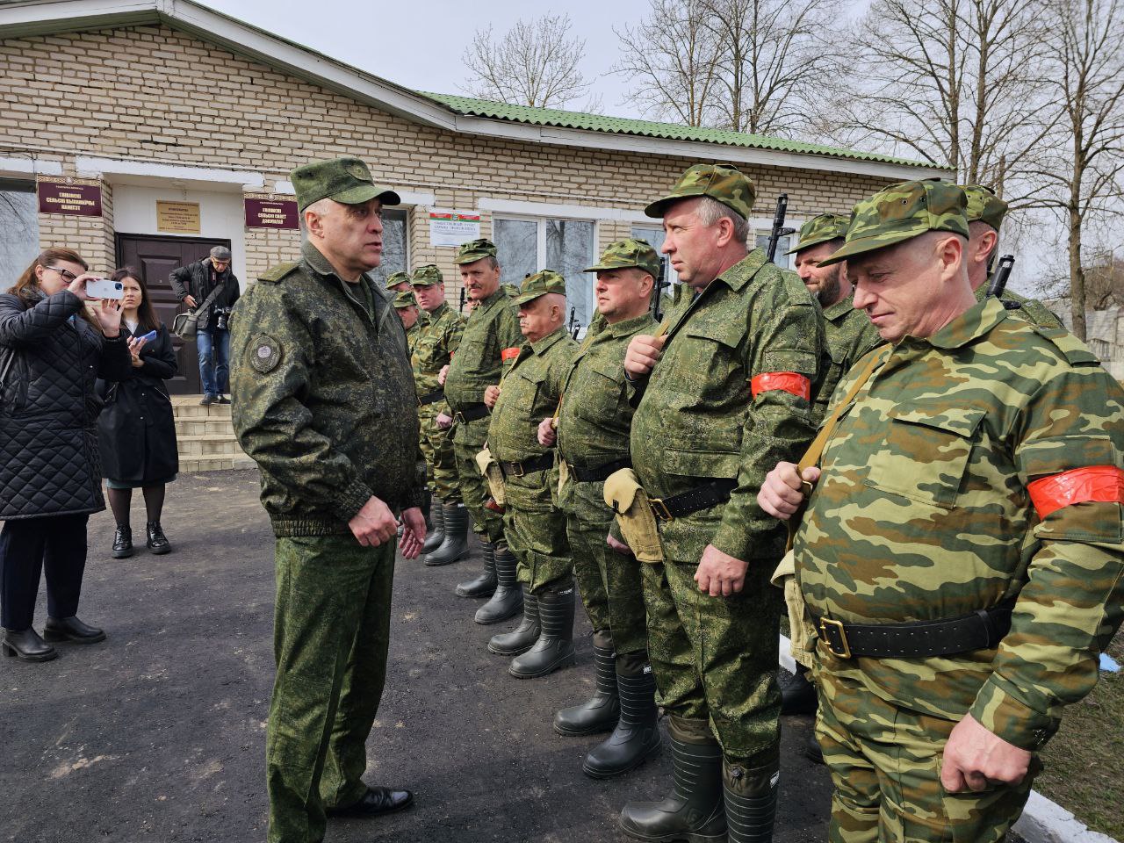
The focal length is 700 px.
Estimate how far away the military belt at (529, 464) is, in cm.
402.0
